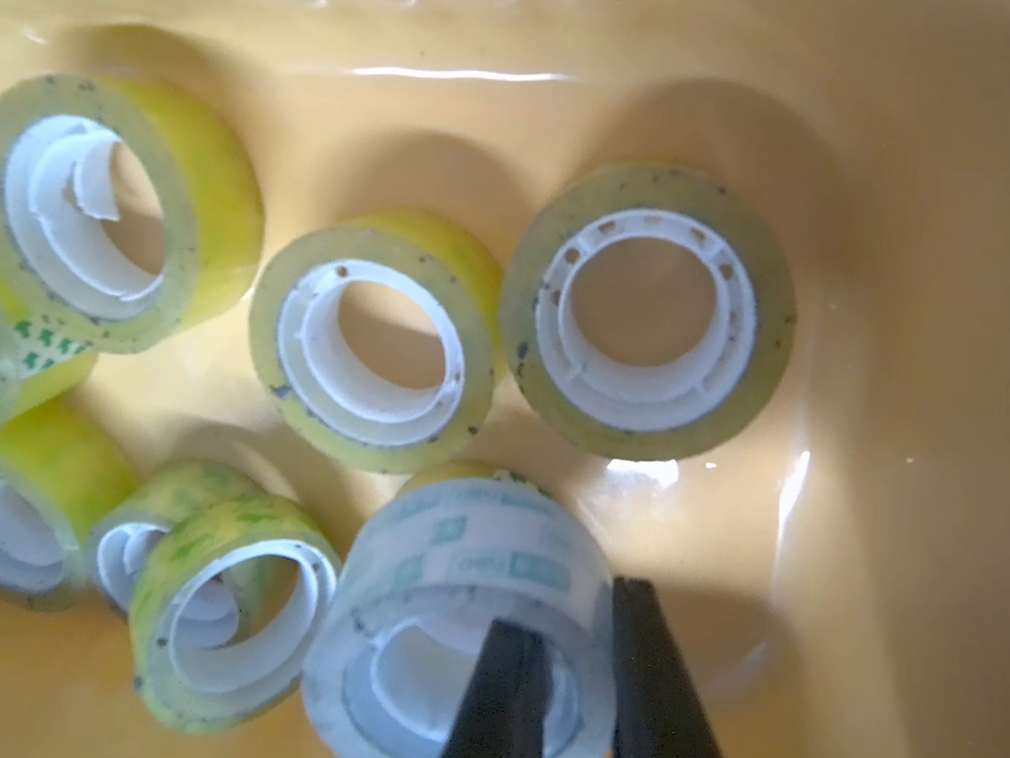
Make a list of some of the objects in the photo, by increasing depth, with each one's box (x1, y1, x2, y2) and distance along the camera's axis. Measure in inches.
- yellow tape roll: [500, 163, 796, 460]; 3.6 in
- yellow tape roll: [250, 211, 503, 473]; 4.1 in
- yellow tape roll: [129, 493, 340, 733]; 4.3 in
- yellow tape roll: [89, 459, 279, 646]; 4.8 in

